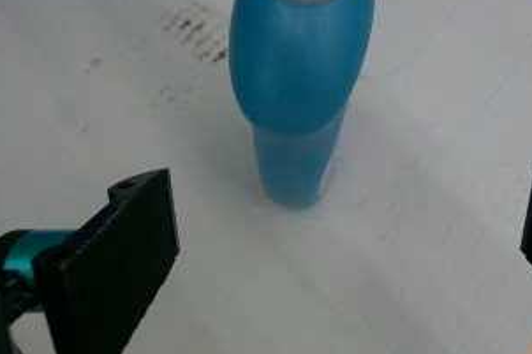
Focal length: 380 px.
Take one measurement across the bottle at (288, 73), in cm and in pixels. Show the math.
Physical span ~ 4.6 cm
Endpoints: (230, 65), (354, 82)
Apparent span = sqrt((354 - 230)**2 + (82 - 65)**2) = 125 px
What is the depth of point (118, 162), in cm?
28.8
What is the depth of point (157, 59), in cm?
31.9
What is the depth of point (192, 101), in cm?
30.6
